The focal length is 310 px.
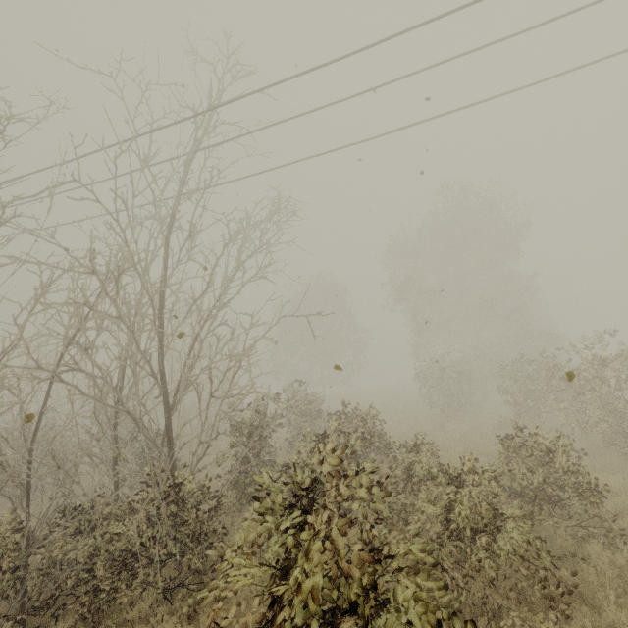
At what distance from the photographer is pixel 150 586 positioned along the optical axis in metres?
6.50

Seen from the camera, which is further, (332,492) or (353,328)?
(353,328)

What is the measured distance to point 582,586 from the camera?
5168mm

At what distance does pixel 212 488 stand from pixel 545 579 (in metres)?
11.1

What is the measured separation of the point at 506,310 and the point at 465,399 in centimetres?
795

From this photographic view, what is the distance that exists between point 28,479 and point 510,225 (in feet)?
95.9

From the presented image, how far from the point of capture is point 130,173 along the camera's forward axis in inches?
286

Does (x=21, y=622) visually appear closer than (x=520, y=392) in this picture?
Yes

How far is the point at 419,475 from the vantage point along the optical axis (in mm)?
7156

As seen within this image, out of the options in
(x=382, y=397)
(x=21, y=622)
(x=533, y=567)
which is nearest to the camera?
(x=533, y=567)

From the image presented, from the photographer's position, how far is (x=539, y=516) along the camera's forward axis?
6.33 metres

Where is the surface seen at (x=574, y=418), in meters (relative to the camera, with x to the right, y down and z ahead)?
(9.30, 3.73, 11.20)

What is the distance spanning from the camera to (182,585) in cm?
588

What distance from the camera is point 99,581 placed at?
561cm

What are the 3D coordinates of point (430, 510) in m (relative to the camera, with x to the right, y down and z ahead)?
(2.01, 3.40, 5.43)

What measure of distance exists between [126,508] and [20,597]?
219cm

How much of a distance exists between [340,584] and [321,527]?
624 mm

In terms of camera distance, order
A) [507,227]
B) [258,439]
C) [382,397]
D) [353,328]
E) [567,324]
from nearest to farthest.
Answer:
1. [258,439]
2. [507,227]
3. [382,397]
4. [353,328]
5. [567,324]

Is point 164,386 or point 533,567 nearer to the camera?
point 533,567

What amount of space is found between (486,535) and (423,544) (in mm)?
2323

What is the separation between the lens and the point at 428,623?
2.78m

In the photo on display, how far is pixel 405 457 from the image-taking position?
746 centimetres
